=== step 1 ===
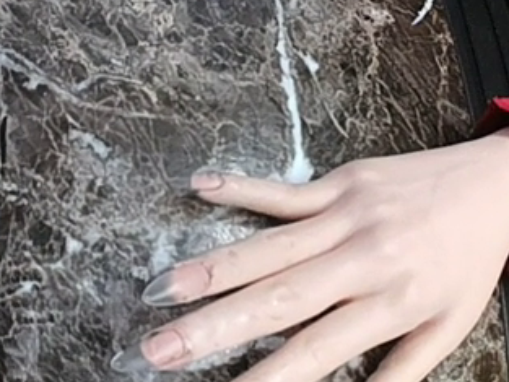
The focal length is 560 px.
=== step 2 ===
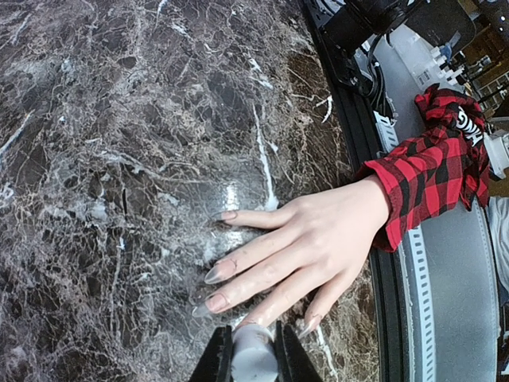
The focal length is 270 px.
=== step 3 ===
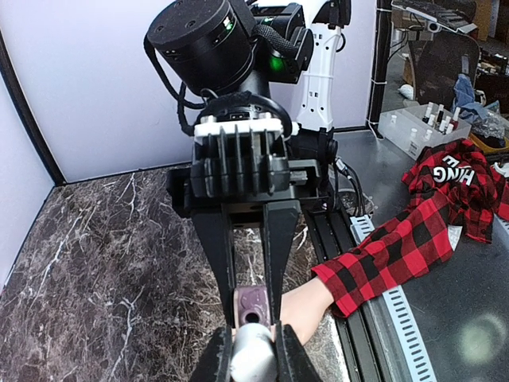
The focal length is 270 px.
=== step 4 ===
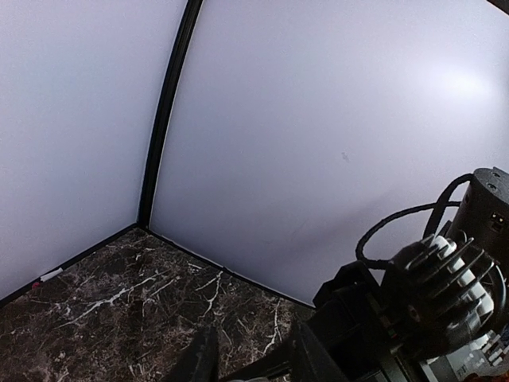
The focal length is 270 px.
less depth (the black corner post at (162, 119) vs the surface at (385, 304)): The surface at (385, 304)
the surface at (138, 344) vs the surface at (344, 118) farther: The surface at (344, 118)
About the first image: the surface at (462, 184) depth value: 8.6 inches
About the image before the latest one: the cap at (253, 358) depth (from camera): 2.7 inches
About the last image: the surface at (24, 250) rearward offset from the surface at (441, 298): 14.7 inches
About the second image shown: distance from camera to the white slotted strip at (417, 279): 11.2 inches
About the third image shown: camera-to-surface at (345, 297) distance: 14.4 inches
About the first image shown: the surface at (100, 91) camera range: 7.8 inches
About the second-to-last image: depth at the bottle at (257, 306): 5.6 inches
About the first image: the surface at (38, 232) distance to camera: 6.8 inches
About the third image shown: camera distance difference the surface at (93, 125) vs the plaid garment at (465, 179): 8.6 inches
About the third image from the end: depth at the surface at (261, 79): 10.7 inches
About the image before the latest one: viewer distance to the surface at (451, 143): 19.6 inches
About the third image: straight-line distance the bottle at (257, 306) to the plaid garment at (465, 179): 22.4 inches
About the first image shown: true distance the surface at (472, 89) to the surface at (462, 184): 4.0 inches
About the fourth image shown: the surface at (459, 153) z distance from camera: 20.5 inches
